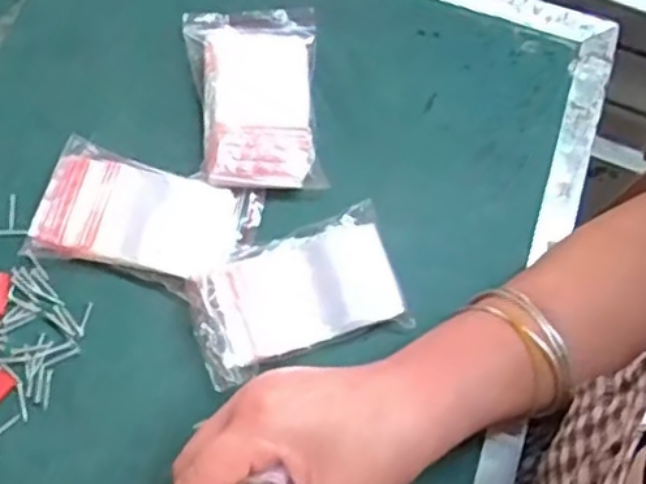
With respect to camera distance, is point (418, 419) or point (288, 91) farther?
point (288, 91)

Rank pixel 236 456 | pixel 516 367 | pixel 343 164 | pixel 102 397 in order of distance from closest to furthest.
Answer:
pixel 236 456
pixel 516 367
pixel 102 397
pixel 343 164

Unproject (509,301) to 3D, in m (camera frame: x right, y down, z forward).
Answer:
(0.091, 0.029, 0.392)

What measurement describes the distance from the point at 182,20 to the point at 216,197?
0.117 meters

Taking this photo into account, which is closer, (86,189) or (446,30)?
(86,189)

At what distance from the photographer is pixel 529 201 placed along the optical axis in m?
0.458

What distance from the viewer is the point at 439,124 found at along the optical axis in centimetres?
47.2

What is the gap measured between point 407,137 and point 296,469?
21.4 cm

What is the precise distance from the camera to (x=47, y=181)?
1.434 ft

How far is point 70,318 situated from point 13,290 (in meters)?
0.034

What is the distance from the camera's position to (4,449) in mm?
395

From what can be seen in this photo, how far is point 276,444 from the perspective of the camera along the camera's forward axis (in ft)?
1.069

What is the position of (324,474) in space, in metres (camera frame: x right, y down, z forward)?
(0.001, 0.097, 0.333)

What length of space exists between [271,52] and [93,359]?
202mm

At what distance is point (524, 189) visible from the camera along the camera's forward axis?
0.460 m

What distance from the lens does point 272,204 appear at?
0.439 metres

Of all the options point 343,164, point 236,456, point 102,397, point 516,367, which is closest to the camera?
point 236,456

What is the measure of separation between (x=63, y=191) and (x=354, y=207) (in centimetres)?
16.0

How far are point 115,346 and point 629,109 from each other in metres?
0.415

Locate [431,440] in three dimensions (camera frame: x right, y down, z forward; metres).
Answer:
(0.048, 0.087, 0.350)

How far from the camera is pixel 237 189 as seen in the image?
0.431 metres

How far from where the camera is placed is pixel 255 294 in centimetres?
41.2

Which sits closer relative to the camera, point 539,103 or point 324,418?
point 324,418
